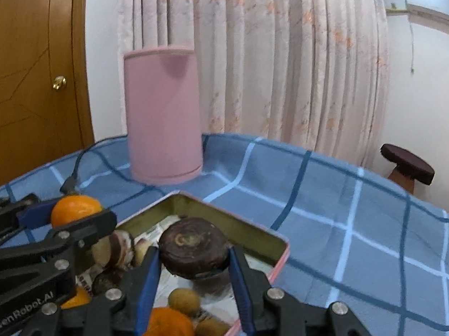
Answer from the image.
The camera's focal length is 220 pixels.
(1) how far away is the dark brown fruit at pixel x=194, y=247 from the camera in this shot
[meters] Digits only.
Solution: 0.112
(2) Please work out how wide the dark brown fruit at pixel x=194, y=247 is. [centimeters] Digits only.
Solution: 3.6
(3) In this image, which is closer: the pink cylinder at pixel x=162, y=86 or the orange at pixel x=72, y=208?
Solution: orange
